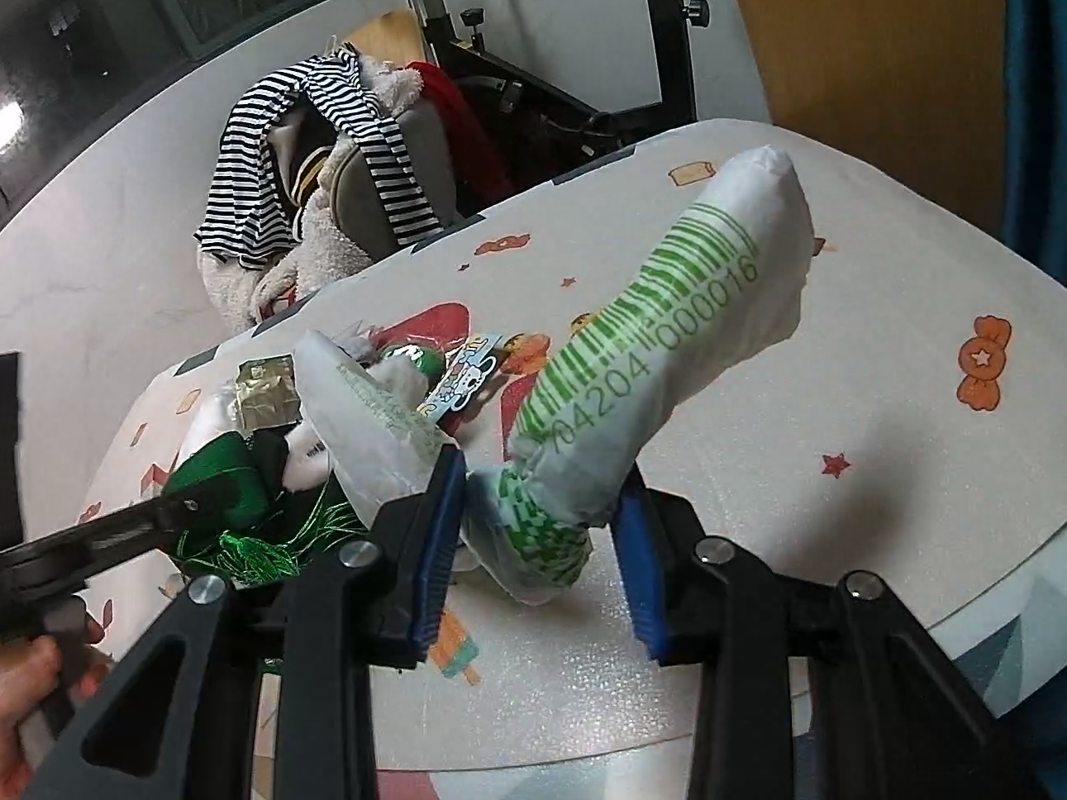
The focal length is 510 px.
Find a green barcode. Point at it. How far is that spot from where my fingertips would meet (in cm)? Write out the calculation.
Where the fingertips would meet: pixel (539, 472), depth ≈ 12.9 cm
Green barcode: pixel (667, 332), depth ≈ 9.2 cm
Forward = object depth - fingertip depth = 9.2 - 12.9 = -3.7 cm
Right of the fingertips ≈ 2.3 cm
Down from the fingertips ≈ -3.6 cm
Distance = √(forward² + right² + down²) = √((-3.7)² + 2.3² + (-3.6)²) = 5.7 cm
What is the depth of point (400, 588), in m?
0.070
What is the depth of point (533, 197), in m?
0.536
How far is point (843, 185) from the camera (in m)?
0.321
